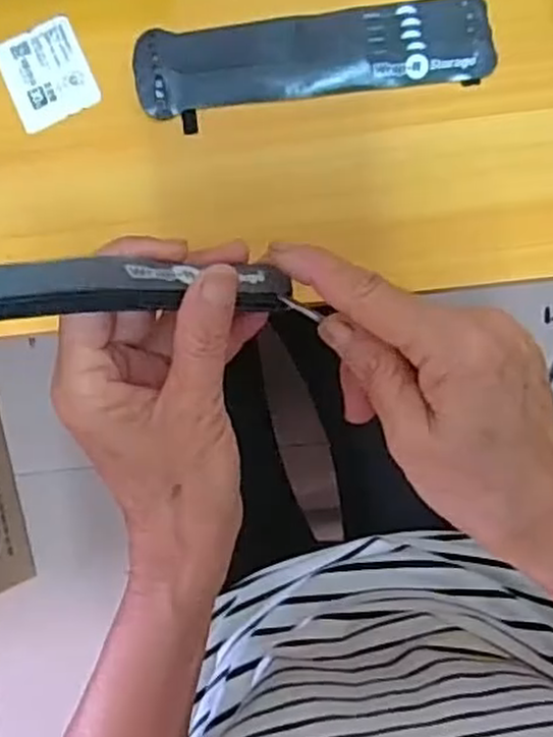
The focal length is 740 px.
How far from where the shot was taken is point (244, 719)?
30.8cm

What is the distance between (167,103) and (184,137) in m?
0.022

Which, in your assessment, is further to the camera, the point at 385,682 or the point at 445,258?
the point at 445,258

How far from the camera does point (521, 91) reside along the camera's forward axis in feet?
1.391

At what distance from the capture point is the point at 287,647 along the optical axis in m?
0.373

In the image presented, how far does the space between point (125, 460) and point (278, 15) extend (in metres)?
0.300

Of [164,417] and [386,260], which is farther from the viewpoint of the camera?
[386,260]

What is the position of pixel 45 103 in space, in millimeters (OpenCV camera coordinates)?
(-137, -156, 436)

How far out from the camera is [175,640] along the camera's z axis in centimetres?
27.3

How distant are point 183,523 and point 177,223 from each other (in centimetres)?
23.0

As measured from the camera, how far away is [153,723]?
0.943 feet

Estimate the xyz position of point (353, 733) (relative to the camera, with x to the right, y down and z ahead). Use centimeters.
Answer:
(3.0, 14.2, 28.2)

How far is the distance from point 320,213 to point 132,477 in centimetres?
22.8

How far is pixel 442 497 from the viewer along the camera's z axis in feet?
0.840

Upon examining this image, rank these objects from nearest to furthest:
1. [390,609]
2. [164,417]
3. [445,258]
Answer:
[164,417] < [390,609] < [445,258]

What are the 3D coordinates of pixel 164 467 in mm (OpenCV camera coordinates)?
(-39, 35, 253)

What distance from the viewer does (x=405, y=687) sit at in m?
0.306

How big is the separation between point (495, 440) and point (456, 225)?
205 mm

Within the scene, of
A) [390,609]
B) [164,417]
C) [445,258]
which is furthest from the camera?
[445,258]

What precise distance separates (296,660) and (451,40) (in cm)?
34.5

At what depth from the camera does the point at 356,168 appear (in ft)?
1.387

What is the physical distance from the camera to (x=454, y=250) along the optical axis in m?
0.422
